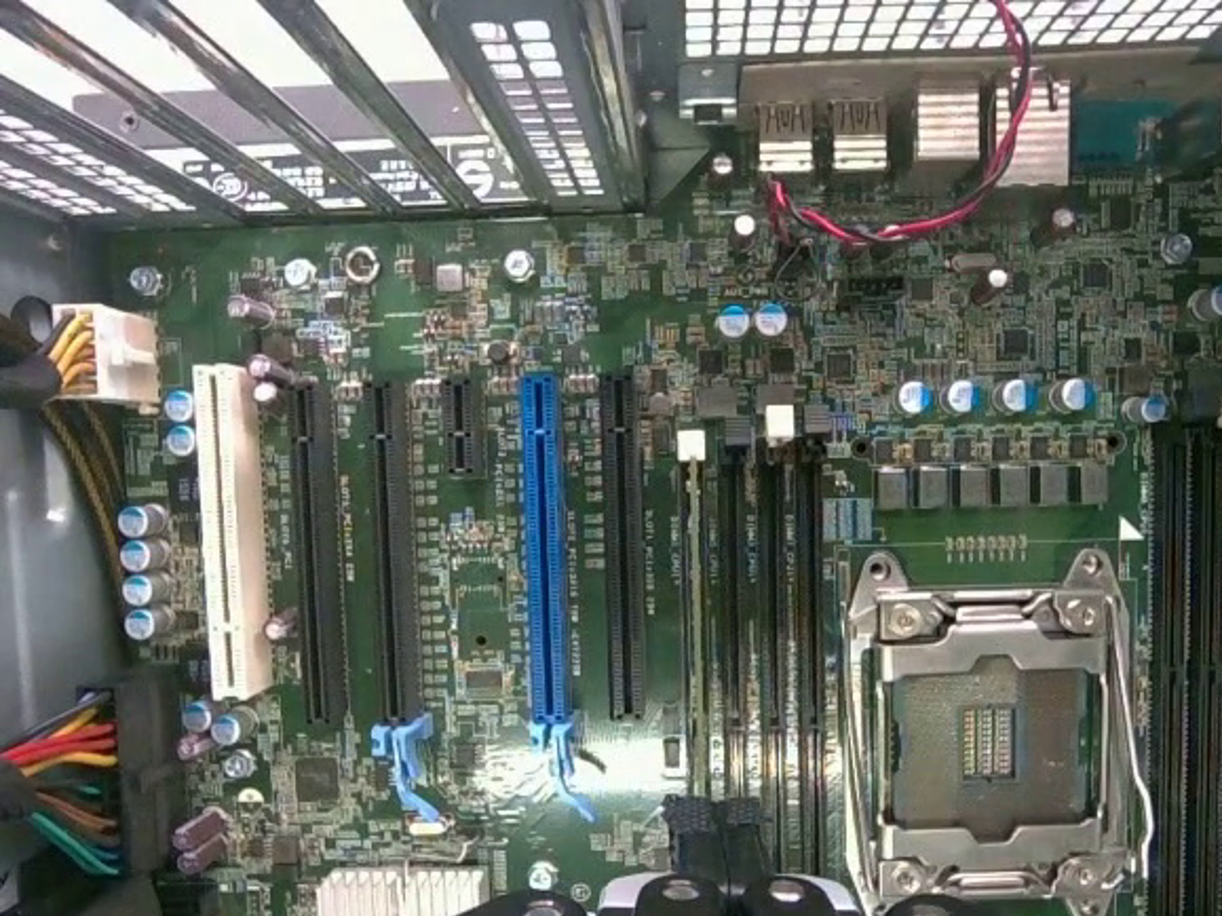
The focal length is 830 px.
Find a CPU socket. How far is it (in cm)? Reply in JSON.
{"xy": [993, 758], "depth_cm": 22.3}
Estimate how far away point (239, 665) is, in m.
0.21
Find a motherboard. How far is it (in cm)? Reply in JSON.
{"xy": [617, 484], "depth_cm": 21.3}
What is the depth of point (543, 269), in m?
0.22
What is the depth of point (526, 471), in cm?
21.4
